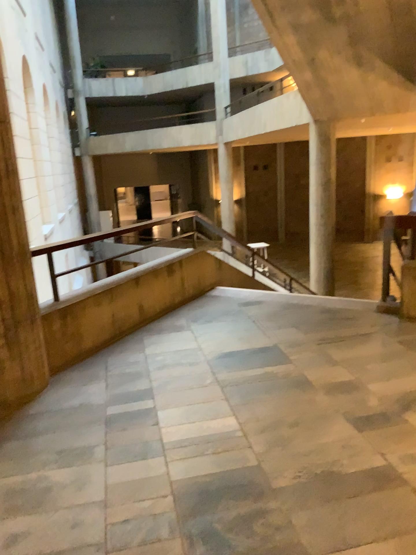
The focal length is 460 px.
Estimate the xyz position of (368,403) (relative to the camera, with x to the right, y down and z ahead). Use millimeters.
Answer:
(977, 798, 2789)

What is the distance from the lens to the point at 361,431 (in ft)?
8.27

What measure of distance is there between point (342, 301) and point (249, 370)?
6.30 ft

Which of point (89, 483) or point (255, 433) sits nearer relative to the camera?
point (89, 483)

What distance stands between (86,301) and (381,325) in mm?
2547

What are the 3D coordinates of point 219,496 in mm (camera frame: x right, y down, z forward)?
(54, 1026, 2100)

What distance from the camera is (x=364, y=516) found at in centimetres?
193

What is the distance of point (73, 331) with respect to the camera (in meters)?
3.64

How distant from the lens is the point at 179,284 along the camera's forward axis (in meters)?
4.94

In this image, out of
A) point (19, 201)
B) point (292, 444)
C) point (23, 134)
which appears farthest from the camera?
point (23, 134)

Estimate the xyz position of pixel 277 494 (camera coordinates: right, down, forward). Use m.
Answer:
(0.32, 1.01, 2.09)

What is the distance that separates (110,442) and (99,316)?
1524mm

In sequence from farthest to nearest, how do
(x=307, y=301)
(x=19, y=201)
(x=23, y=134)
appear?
(x=307, y=301), (x=23, y=134), (x=19, y=201)

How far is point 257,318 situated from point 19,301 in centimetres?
223

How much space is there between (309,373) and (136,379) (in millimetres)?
1228

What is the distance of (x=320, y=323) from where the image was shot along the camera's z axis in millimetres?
4207

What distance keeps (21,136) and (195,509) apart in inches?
129

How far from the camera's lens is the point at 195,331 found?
414 centimetres

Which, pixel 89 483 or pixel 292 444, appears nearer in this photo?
pixel 89 483

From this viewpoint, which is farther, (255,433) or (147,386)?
(147,386)

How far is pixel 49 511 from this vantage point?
205 centimetres

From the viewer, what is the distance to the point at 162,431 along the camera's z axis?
263cm

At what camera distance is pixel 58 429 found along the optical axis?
2711 millimetres
